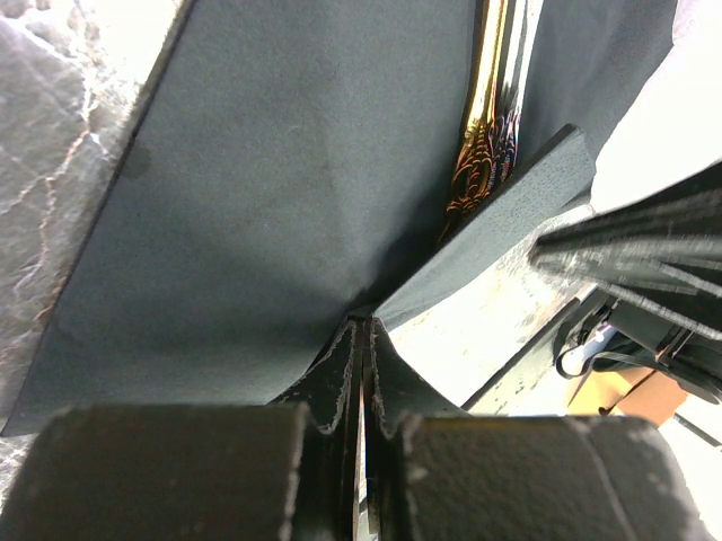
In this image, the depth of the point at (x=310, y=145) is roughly 0.097 m.
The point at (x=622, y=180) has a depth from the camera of 0.274 m.
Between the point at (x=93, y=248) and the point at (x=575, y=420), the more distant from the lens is the point at (x=93, y=248).
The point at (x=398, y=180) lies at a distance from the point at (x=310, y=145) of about 0.034 m.
